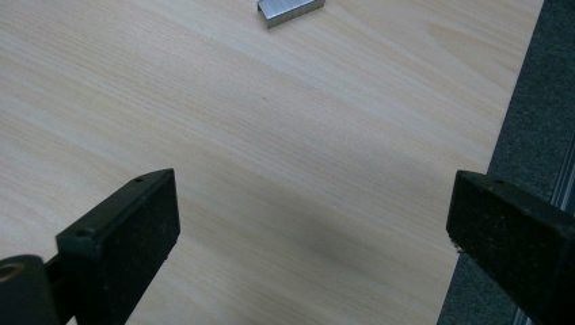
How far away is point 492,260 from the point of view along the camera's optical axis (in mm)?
76

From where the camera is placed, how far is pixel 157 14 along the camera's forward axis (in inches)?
6.31

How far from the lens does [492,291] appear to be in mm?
835

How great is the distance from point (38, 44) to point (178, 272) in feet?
0.459

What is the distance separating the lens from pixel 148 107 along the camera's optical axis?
151 millimetres

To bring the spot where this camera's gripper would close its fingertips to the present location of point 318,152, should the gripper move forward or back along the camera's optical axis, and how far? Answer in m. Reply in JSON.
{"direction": "forward", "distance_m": 0.039}

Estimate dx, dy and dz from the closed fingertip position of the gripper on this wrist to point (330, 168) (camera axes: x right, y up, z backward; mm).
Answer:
(13, 3, -38)

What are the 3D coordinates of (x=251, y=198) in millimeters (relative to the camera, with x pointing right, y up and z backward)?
(-18, -18, -146)

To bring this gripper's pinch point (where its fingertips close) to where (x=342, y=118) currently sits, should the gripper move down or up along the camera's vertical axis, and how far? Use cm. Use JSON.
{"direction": "up", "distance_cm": 3.0}

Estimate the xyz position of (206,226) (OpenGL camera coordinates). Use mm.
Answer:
(-39, -31, -142)

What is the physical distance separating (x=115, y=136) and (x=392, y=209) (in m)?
0.144

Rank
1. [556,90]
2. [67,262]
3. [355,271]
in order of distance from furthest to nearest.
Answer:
[556,90], [355,271], [67,262]

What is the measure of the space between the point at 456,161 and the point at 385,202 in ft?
0.148

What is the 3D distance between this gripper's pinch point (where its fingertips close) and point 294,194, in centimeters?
3.7

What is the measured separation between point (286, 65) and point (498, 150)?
0.976 metres

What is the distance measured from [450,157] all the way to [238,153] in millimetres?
112

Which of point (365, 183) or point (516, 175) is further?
point (516, 175)

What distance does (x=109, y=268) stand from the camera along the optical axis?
0.060 meters

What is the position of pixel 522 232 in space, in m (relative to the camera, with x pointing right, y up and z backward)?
(0.054, -0.016, -0.067)

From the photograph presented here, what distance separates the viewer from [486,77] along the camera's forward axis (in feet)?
0.542

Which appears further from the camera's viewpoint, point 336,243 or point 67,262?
point 336,243

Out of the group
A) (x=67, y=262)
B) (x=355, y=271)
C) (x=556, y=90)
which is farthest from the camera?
(x=556, y=90)

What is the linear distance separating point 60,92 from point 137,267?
0.419 feet

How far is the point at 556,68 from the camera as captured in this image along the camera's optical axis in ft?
3.130

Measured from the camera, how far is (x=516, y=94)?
93.1 centimetres

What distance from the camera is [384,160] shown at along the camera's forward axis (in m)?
0.153

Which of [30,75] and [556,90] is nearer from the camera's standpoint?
[30,75]
